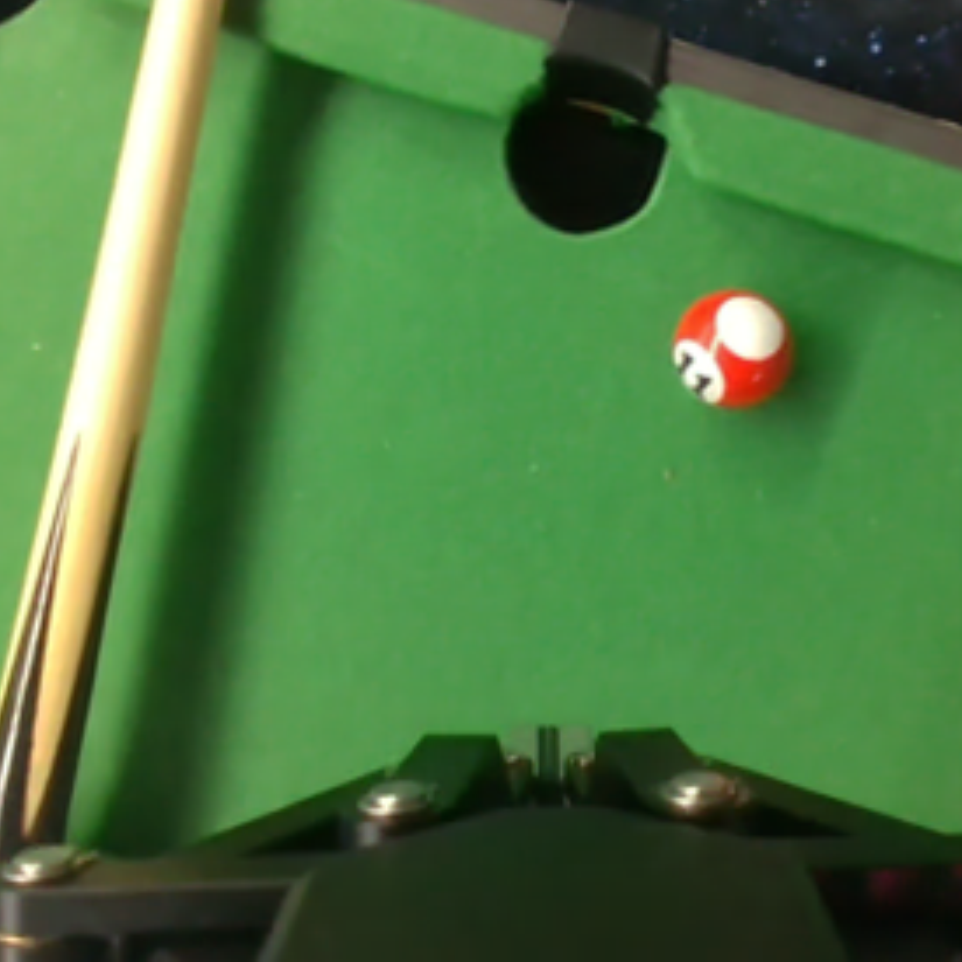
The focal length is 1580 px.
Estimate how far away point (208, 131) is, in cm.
34.6
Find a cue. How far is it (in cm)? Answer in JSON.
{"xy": [113, 379], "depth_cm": 31.4}
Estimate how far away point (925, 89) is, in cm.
39.6
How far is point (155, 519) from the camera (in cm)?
34.1
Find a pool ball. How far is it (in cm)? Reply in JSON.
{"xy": [732, 337], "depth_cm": 32.2}
